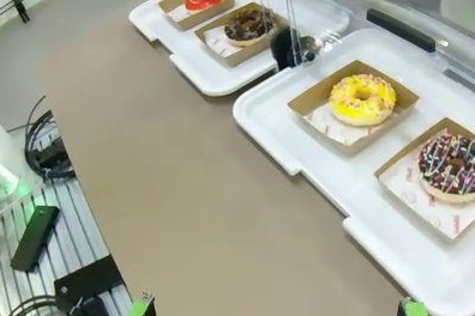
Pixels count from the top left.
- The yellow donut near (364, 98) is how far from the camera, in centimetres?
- 61.2 cm
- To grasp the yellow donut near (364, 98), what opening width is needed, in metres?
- 0.092 m
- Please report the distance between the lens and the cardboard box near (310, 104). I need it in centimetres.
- 63.3 cm
